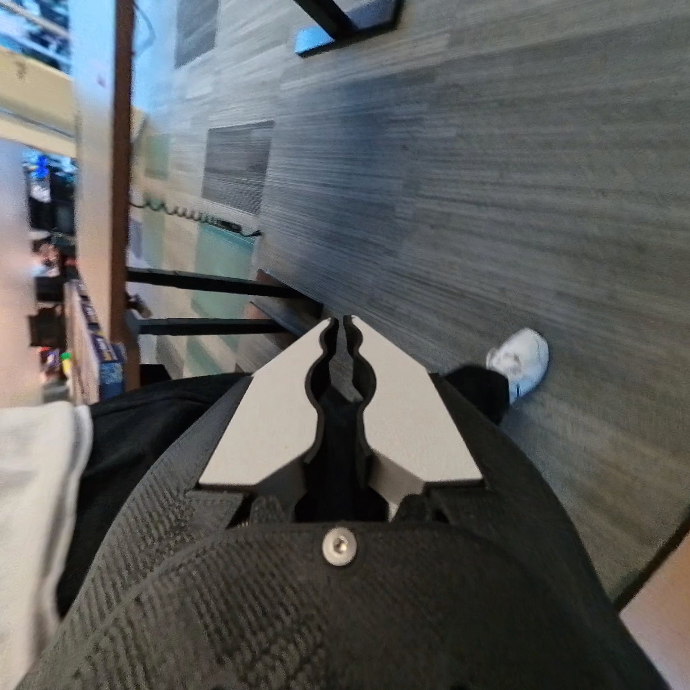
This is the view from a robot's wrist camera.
point x=610, y=524 depth (from camera) (cm)	64.9
point x=424, y=13 depth value (cm)	89.0
point x=587, y=394 depth from viewpoint (cm)	66.5
distance from camera to point x=380, y=423 (cm)	7.9
point x=429, y=36 depth estimate (cm)	88.3
estimated depth of point x=72, y=225 (cm)	423.4
point x=354, y=415 range from camera (cm)	37.7
